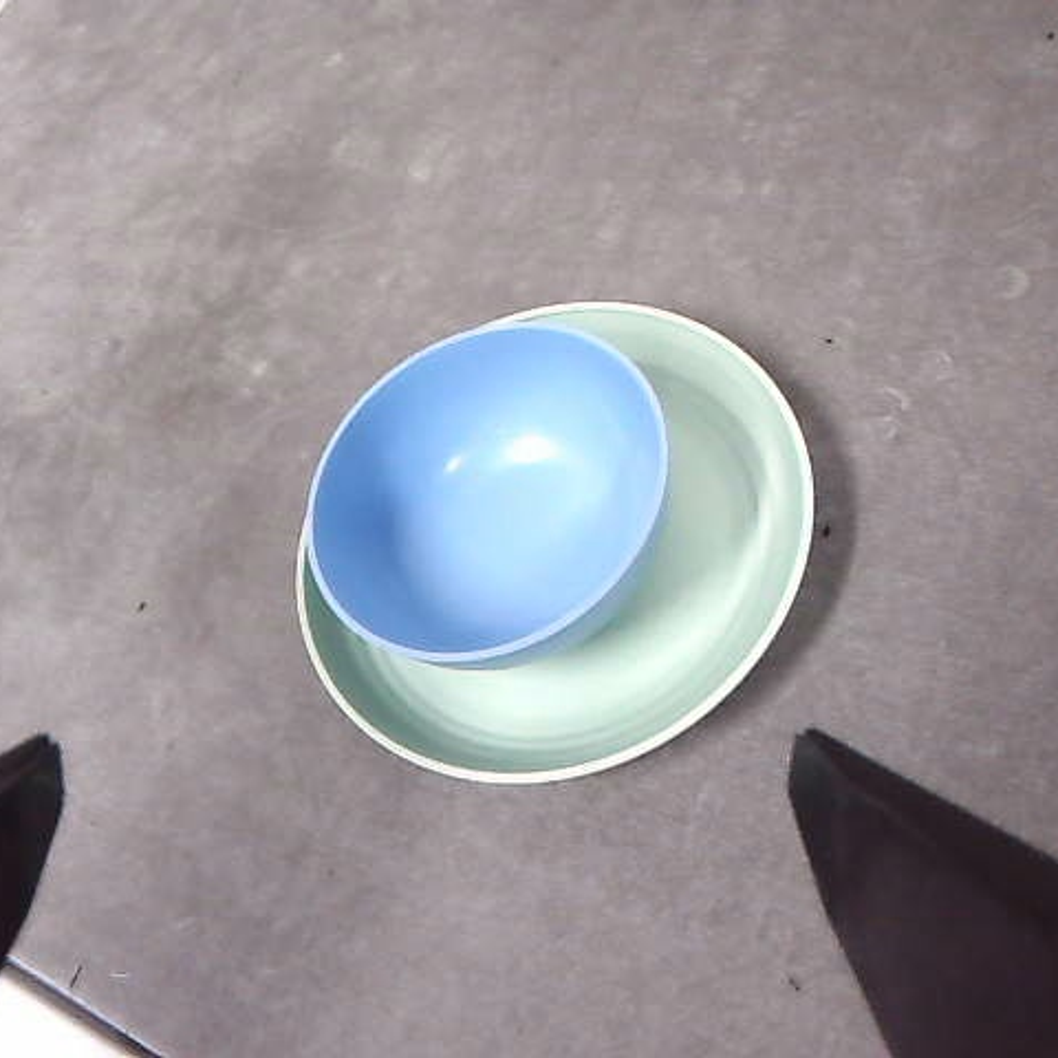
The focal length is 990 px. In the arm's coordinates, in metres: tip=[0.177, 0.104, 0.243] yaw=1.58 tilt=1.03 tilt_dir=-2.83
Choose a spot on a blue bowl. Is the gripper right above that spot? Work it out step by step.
Blue bowl: at (488, 486)
Spot straight below the gripper: (767, 1012)
Offset right in the picture ≈ -0.074 m
Offset up in the picture ≈ 0.201 m
Picture right, in the arm's axes = (cos(yaw), sin(yaw)) = (cos(1.58), sin(1.58)) = (-0.009, 1.000)
Picture up, in the arm's axes = (-sin(yaw), cos(yaw)) = (-1.000, -0.009)
Move = offset right · picture right + offset up · picture up = -0.074 · (-0.009, 1.000) + 0.201 · (-1.000, -0.009) = (-0.200, -0.076) m
Target = tip + move = (0.177, 0.104) + (-0.200, -0.076) = (-0.023, 0.028) m
Length of the move = √((-0.200)² + (-0.076)²) = 0.214 m
Lined up (within 0.02 m)? 0.214 ≥ 0.02, so no
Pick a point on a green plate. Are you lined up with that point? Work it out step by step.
Green plate: at (580, 710)
Spot straight below the gripper: (767, 1012)
Offset right in the picture ≈ -0.045 m
Offset up in the picture ≈ 0.098 m
Picture right, in the arm's axes = (cos(yaw), sin(yaw)) = (cos(1.58), sin(1.58)) = (-0.009, 1.000)
Picture up, in the arm's axes = (-sin(yaw), cos(yaw)) = (-1.000, -0.009)
Move = offset right · picture right + offset up · picture up = -0.045 · (-0.009, 1.000) + 0.098 · (-1.000, -0.009) = (-0.098, -0.046) m
Target = tip + move = (0.177, 0.104) + (-0.098, -0.046) = (0.079, 0.058) m
Length of the move = √((-0.098)² + (-0.046)²) = 0.108 m
Lined up (within 0.02 m)? 0.108 ≥ 0.02, so no
